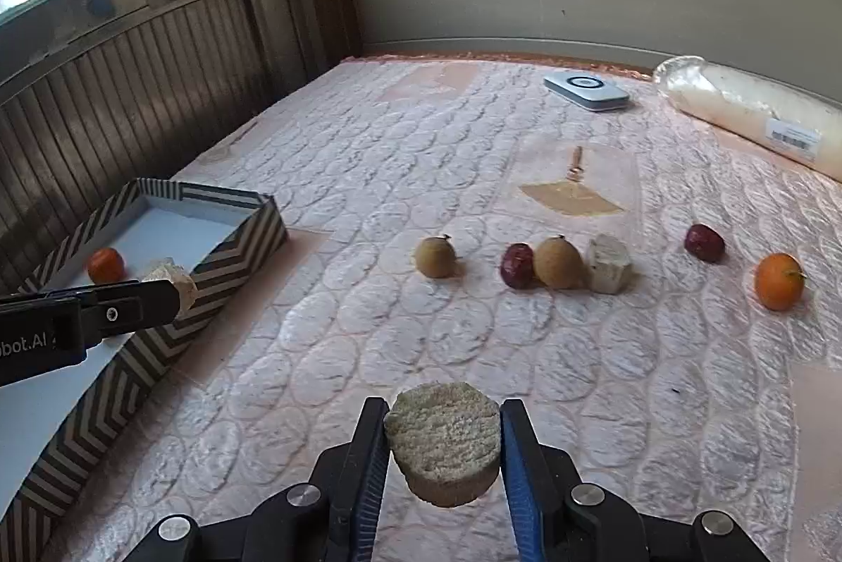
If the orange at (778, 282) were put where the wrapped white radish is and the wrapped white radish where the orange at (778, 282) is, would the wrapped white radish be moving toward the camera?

yes

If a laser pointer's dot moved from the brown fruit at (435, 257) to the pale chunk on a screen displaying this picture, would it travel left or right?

right

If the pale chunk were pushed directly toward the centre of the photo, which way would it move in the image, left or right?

left

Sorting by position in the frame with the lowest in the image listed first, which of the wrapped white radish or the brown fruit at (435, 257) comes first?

the brown fruit

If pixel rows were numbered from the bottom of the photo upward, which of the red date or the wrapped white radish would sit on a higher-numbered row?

the wrapped white radish

